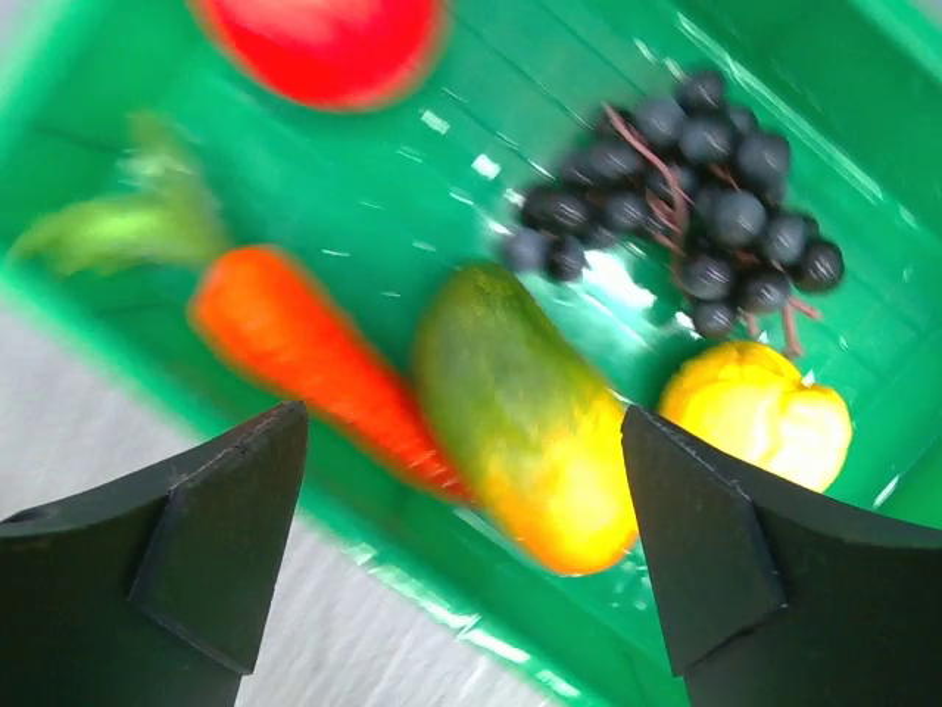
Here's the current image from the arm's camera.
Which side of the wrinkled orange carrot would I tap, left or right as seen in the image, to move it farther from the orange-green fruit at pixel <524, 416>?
Right.
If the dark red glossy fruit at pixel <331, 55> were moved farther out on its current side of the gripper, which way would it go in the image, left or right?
Left.
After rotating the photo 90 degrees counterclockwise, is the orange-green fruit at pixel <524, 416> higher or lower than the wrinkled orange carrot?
Higher.
